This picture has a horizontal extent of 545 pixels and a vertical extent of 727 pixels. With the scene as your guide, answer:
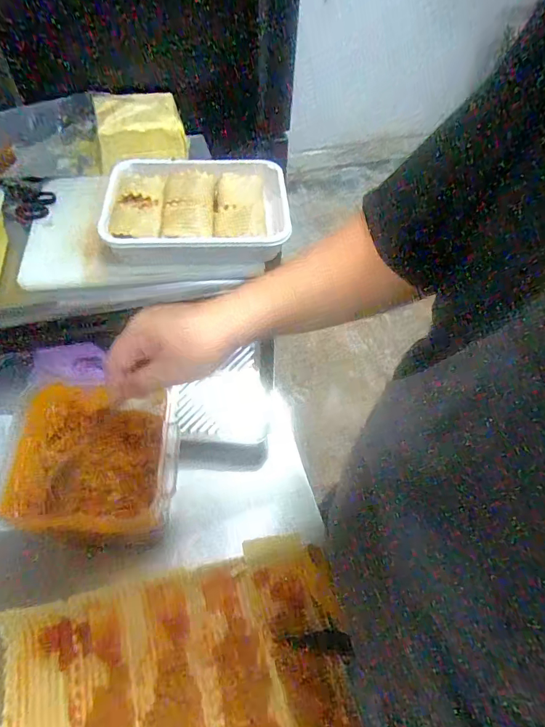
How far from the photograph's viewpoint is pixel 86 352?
0.700 meters

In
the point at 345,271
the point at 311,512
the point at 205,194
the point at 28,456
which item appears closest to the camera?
the point at 345,271

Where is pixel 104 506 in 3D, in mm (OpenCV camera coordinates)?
(-202, 172, 513)

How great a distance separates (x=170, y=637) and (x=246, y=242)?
544mm

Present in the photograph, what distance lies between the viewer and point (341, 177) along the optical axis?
2.071 meters

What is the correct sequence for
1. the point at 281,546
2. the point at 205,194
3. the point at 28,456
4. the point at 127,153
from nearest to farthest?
1. the point at 28,456
2. the point at 281,546
3. the point at 205,194
4. the point at 127,153

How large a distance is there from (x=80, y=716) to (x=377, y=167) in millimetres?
2253

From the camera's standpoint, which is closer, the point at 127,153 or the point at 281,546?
the point at 281,546

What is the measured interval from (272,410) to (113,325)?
0.959ft

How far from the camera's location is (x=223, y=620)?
53.0cm

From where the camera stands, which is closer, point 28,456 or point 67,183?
point 28,456

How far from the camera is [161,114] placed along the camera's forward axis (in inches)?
31.50

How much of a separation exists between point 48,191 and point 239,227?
0.360 m

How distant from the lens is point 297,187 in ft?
6.500

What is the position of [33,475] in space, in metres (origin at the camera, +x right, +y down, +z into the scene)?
(-0.279, 0.130, 0.496)

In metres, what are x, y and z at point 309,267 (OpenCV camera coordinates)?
(0.033, -0.087, 0.400)

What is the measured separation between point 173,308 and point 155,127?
0.548 metres

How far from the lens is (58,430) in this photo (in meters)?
0.527

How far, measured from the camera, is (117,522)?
51.8 centimetres

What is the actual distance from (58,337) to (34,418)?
8.19 inches

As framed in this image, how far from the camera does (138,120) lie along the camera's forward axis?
77.4cm

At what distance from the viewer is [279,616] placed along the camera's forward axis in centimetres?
53.1
